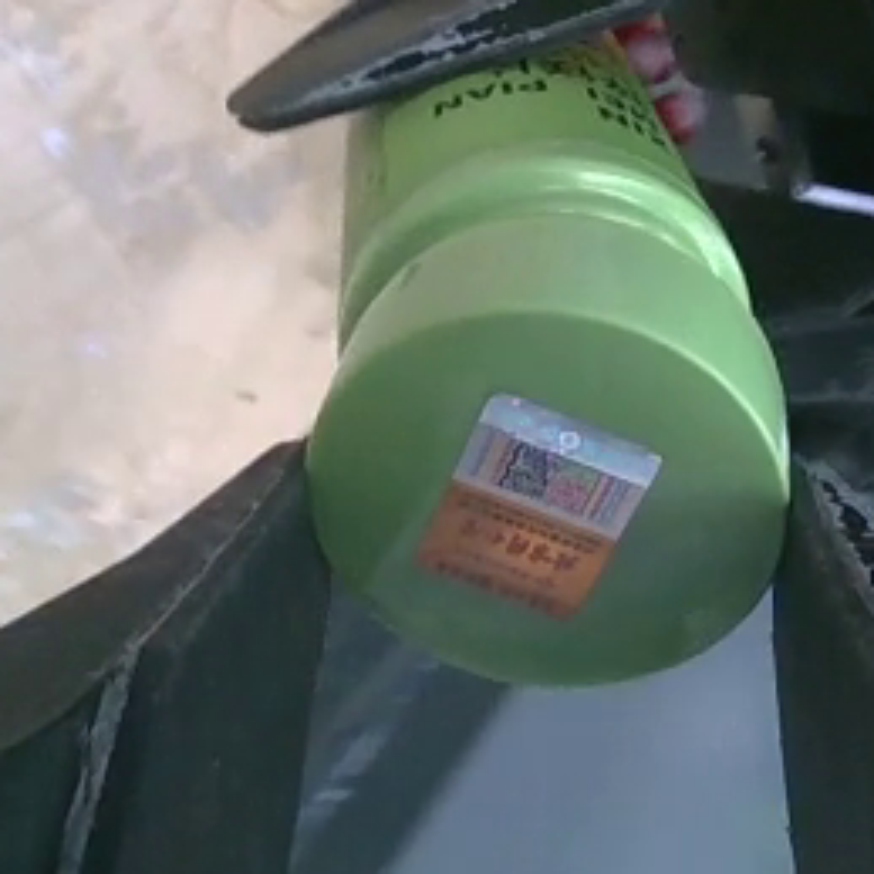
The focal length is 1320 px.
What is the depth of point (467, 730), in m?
0.486
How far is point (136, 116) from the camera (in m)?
0.351
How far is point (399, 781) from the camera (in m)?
0.451
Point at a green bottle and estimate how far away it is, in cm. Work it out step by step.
Position in the image: (551, 430)
Edge pixels: (307, 446), (755, 318)
Apparent size = √((755 − 307)² + (446 − 318)²) = 466 px
Physical size ≈ 4.6 cm
Depth = focal length × physical size / apparent size = 1320 × 4.6 / 466 = 13.0 cm
